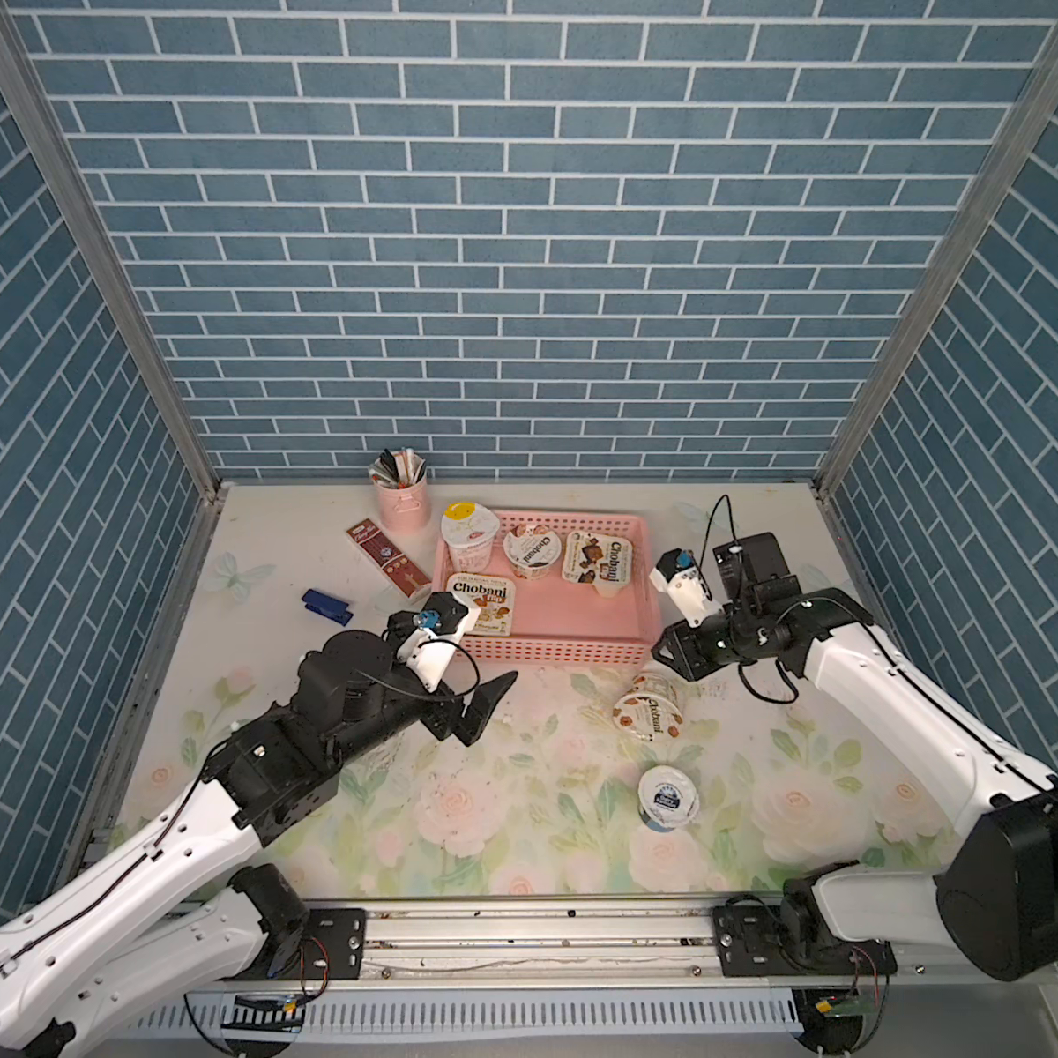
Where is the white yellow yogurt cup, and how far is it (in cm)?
(471, 529), 102.6 cm
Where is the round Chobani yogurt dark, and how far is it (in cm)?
(530, 550), 105.9 cm
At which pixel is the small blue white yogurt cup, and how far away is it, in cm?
(668, 797), 81.0 cm
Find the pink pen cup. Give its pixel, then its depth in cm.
(409, 509), 109.6 cm
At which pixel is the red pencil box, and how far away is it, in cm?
(395, 563), 109.3 cm
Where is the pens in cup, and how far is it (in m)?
(390, 469), 1.114 m
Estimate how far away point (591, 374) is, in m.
1.08
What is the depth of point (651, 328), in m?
1.02
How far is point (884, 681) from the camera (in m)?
0.52
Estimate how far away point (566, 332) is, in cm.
102.3
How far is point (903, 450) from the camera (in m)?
1.06
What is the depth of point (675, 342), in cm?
104.1
